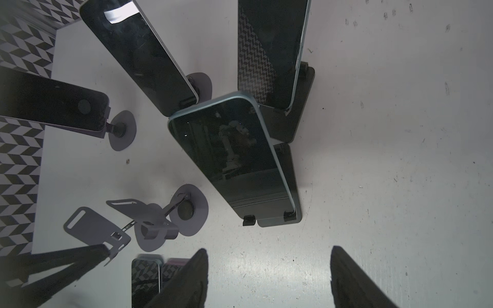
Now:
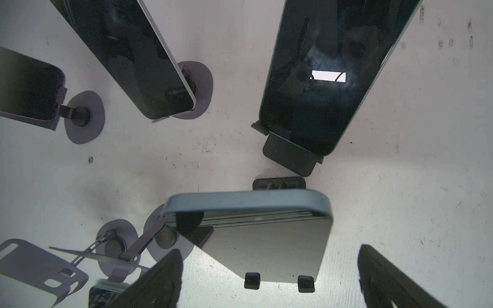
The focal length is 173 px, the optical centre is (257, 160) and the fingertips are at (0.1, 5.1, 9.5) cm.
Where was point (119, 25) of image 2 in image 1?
[142, 51]
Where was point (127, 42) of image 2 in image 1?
[149, 63]
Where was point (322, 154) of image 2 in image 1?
[284, 108]
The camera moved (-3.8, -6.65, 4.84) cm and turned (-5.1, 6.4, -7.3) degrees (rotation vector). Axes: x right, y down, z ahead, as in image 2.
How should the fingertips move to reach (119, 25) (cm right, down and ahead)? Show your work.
In image 1: (142, 51)
Lens distortion: small, but non-square pixels can throw off triangulation
Depth by eye ≈ 15.9 cm
Right of the camera ≈ -12.8 cm
Down from the camera ≈ -11.6 cm
From the fingertips = (right, down, depth) - fingertips = (-12.8, -11.6, 15.9) - (0.1, 5.1, 9.5) = (-12.9, -16.7, 6.4) cm
If I closed now, would that point be between the fingertips? no
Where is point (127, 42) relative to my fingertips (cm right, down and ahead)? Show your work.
In image 1: (149, 63)
Lens distortion: small
Corrected for the turn = (149, 63) rotated by (5.1, -6.4, 7.3) degrees = (129, 16)
Disparity in y = 16 - 42 = -26 px
Pixels from centre = 16 - 160 = -144 px
Depth = (focal length * move down - pixels from centre * move ahead) / disparity = (173 * (-6.65) - (-144) * 4.84) / (-26) = (-1150.45 - (-696.96)) / (-26) = -453.49 / (-26) = 17.4 cm
Right of the camera ≈ -13.2 cm
Down from the camera ≈ -11.1 cm
From the fingertips = (right, down, depth) - fingertips = (-13.2, -11.1, 17.4) - (0.1, 5.1, 9.5) = (-13.3, -16.2, 7.9) cm
If I closed now, would that point be between the fingertips? no
